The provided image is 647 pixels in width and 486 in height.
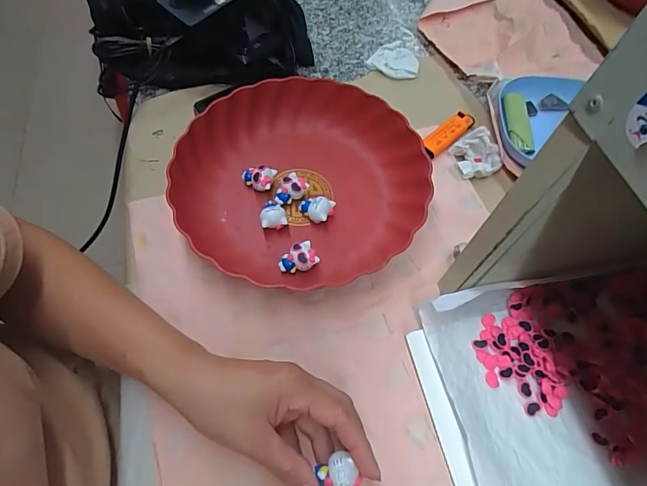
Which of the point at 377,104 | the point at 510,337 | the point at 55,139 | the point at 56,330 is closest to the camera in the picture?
the point at 56,330

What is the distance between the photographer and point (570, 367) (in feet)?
1.08

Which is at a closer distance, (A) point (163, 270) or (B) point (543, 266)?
(B) point (543, 266)

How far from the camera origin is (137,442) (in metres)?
0.30

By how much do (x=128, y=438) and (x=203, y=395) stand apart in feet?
0.30

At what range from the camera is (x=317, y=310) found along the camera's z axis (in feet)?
1.19

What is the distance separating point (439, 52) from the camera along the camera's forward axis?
1.821ft

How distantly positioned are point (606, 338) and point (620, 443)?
0.08m

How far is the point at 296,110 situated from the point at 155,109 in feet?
0.59

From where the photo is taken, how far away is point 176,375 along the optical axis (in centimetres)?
27.4

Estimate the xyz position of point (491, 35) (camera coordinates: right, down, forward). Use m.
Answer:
(0.238, -0.297, 0.577)

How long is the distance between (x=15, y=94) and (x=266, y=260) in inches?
47.44

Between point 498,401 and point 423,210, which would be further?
point 423,210

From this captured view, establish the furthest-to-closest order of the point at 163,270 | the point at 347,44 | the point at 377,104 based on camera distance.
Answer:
the point at 347,44 → the point at 377,104 → the point at 163,270

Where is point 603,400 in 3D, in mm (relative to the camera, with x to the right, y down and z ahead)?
(209, 117, 319)

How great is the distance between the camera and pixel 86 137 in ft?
3.64

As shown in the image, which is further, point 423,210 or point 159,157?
point 159,157

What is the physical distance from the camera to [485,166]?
447 mm

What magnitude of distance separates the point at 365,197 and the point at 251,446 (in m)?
0.27

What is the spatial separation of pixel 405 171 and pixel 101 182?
3.692ft

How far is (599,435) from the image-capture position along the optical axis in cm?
31.0

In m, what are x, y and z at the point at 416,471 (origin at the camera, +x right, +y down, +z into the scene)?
(0.069, 0.171, 0.311)

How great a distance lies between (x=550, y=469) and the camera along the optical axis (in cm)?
30.0
